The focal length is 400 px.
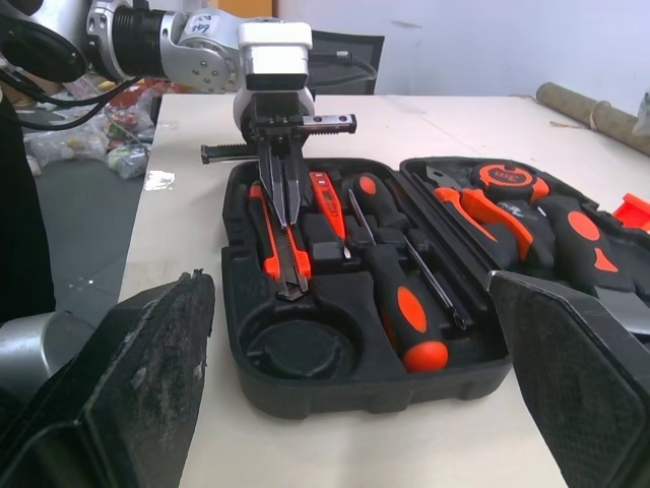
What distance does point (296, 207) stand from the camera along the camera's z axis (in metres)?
0.28

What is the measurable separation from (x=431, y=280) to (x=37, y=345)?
1.026 ft

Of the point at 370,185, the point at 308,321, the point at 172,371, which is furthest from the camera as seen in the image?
the point at 370,185

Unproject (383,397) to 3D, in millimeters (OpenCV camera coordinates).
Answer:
(26, 66, 170)

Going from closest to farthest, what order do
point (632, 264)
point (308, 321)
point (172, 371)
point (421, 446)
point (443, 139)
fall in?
1. point (172, 371)
2. point (421, 446)
3. point (308, 321)
4. point (632, 264)
5. point (443, 139)

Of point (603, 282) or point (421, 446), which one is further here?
point (603, 282)

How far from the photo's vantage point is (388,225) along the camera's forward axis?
28.5 cm

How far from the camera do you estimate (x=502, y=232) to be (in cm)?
28.2

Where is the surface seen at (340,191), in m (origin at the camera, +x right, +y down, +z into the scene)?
(0.015, -0.044, 0.344)

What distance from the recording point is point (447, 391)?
17.6cm

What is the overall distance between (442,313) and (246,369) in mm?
116

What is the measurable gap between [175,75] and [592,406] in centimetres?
38.0

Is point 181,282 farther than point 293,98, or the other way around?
point 293,98

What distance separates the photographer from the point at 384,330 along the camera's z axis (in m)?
0.20

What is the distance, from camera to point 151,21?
0.33m

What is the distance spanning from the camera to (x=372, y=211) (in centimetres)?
30.6

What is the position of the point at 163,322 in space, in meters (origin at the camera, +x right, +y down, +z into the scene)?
(-0.028, 0.014, 0.069)

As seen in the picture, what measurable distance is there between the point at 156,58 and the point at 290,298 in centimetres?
25.6

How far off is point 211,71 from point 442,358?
0.30 metres

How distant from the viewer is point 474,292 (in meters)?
0.23

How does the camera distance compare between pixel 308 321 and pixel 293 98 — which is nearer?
pixel 308 321

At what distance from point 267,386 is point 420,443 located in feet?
0.24

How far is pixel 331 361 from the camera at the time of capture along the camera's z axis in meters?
0.19
